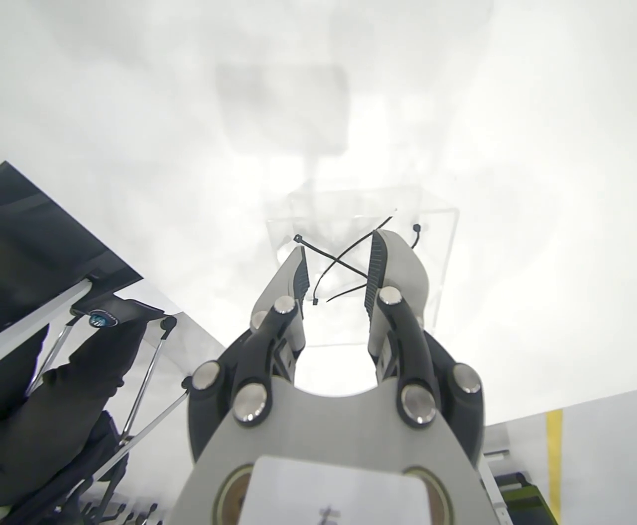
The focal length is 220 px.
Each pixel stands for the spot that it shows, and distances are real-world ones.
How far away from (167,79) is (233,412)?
156 millimetres

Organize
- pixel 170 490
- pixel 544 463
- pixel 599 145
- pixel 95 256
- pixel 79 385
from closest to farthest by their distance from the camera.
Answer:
pixel 599 145 < pixel 95 256 < pixel 79 385 < pixel 544 463 < pixel 170 490

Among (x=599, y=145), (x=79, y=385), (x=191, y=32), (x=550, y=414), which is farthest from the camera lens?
(x=550, y=414)

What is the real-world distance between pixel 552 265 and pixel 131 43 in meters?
0.296

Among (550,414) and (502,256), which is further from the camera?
(550,414)

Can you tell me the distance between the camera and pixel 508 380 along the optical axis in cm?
23.7

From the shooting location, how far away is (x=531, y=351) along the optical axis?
0.708ft

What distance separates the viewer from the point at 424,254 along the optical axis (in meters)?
0.166

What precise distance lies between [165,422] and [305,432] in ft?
7.368

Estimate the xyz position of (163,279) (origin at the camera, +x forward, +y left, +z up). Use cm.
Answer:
(17.5, 13.7, -2.7)

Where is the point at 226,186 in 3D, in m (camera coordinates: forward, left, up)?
(0.143, 0.072, 0.038)

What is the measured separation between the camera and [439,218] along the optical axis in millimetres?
152

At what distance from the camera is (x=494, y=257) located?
16.6 centimetres

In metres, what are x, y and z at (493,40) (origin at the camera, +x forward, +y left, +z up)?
(0.108, -0.076, 0.100)

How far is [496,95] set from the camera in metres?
0.119

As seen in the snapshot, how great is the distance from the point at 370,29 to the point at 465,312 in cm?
20.8

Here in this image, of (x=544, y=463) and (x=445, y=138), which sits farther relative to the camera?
(x=544, y=463)

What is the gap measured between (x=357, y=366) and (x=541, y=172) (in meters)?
0.220

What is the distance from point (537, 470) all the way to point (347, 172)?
310.8 centimetres

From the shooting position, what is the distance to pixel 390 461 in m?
0.049

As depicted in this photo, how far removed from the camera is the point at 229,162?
5.35 inches

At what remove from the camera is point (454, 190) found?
0.143 meters

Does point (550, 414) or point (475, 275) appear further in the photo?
point (550, 414)
